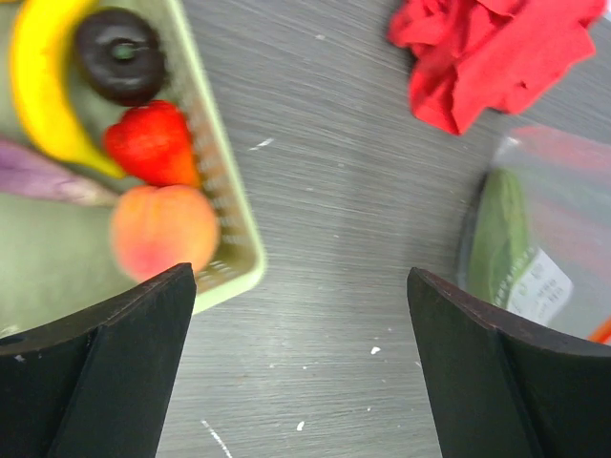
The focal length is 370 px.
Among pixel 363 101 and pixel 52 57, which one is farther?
pixel 363 101

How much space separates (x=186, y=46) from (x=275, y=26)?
0.14m

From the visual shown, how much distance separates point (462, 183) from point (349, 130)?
16.5 cm

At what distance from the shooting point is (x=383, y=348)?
401 millimetres

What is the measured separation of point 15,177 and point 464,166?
16.95 inches

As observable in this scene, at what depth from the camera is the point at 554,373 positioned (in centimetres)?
6.2

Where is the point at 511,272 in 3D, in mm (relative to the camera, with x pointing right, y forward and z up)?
(188, 341, -38)

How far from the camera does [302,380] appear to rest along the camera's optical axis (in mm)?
360

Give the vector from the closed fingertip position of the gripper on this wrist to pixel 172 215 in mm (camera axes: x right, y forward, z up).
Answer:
(-83, 89, 27)

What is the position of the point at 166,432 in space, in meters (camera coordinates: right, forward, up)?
(-0.116, 0.308, -0.168)

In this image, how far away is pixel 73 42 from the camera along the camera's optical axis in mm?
229

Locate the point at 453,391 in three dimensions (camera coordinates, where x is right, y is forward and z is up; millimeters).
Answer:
(41, 103, -45)

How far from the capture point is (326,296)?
1.211ft

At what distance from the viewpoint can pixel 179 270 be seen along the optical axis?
0.13 meters

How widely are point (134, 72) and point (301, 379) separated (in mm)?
294

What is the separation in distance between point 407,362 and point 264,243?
21.5 cm

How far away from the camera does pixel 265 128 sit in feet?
1.11

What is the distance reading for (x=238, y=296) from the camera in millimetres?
331

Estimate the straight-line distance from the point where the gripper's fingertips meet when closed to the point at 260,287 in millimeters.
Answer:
197

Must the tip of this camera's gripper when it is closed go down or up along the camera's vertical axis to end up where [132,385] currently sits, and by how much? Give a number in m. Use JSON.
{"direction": "down", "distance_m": 0.023}

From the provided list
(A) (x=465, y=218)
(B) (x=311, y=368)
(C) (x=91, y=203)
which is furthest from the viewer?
(A) (x=465, y=218)

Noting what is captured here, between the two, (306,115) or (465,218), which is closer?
(306,115)

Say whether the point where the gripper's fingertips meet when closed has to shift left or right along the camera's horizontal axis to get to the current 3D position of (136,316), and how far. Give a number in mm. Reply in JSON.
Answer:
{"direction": "left", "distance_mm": 42}

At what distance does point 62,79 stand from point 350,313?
0.31m

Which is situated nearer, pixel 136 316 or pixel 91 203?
pixel 136 316

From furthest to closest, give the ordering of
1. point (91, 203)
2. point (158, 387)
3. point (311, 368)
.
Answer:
point (311, 368) > point (91, 203) > point (158, 387)

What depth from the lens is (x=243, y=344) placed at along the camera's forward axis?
1.097 ft
